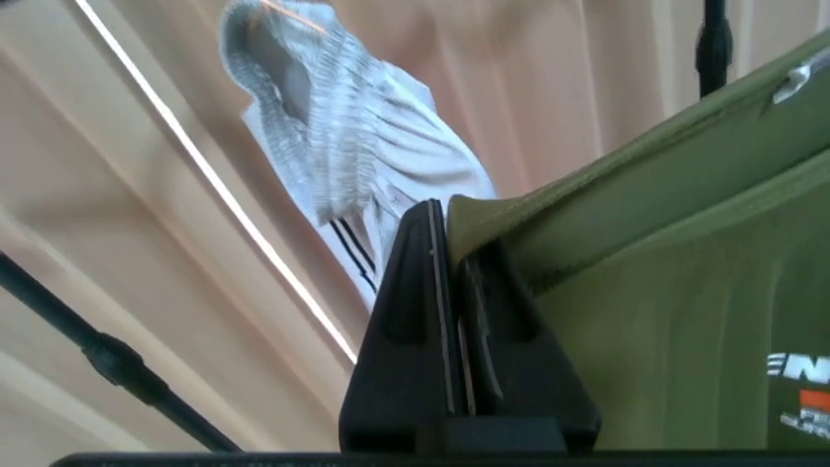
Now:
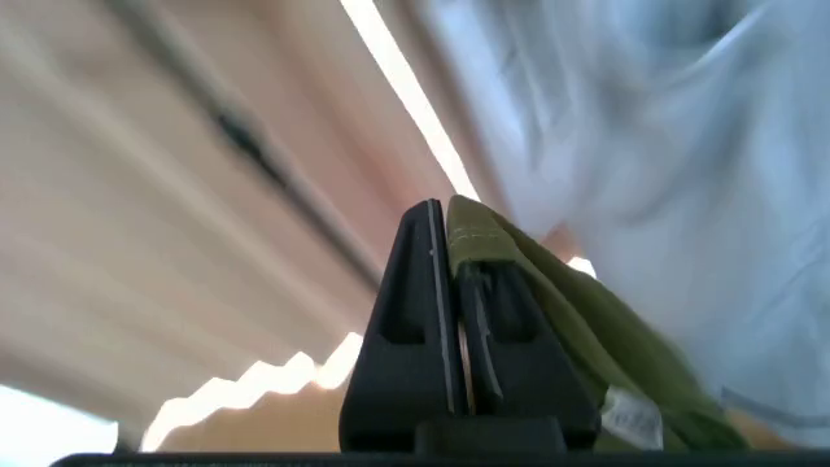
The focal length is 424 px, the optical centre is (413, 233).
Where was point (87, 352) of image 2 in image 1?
out of view
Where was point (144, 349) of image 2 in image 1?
out of view
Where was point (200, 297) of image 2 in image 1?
out of view
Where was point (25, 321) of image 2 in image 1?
out of view
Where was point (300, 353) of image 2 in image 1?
out of view
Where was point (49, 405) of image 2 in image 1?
out of view
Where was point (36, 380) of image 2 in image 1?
out of view
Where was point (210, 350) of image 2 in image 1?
out of view
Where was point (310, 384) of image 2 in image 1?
out of view
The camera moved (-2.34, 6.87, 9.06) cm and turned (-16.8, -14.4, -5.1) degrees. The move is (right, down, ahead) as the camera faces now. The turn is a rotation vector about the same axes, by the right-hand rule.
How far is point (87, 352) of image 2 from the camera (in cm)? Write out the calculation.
In image 1: out of view, so can't triangulate
Depth by eye ≈ 101.0 cm
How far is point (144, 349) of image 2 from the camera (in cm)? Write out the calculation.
In image 1: out of view, so can't triangulate
Depth by eye ≈ 101.2 cm
